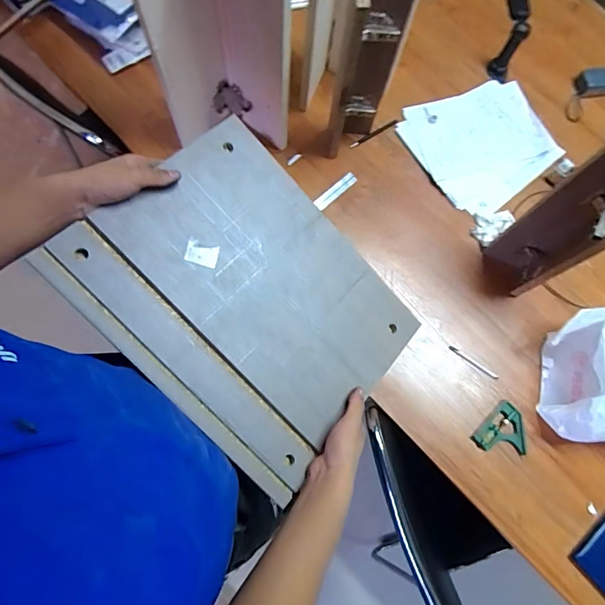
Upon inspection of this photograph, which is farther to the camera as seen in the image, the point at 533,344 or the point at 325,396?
the point at 533,344

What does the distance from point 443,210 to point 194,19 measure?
2.021ft

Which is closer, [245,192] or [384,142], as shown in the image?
[245,192]

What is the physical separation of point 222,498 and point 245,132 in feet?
1.525

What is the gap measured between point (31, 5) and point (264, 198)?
80.3 centimetres

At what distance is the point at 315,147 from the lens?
37.79 inches

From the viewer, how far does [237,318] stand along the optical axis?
54.0cm

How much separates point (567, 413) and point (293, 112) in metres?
0.842

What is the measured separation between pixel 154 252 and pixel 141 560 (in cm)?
35.2

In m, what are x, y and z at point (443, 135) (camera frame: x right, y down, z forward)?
(0.328, -0.387, 0.994)

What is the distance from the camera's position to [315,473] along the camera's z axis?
1.691ft

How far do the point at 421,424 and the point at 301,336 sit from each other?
400 millimetres

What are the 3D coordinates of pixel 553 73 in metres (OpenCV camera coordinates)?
(0.640, -0.584, 1.090)

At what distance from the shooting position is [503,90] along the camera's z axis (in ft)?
3.351

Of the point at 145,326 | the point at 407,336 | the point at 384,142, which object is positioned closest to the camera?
the point at 145,326

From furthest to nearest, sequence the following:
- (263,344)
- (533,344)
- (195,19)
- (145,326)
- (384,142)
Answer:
(384,142) > (533,344) > (195,19) > (263,344) > (145,326)

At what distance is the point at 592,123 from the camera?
40.49 inches

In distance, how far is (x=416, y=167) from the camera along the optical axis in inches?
38.31

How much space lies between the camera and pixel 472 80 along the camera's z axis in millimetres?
1036

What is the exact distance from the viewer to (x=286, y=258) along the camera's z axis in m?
0.582

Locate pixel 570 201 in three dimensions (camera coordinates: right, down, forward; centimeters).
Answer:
(44.6, -16.7, 71.2)

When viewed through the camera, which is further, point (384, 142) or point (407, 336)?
point (384, 142)

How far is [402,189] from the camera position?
0.963 metres
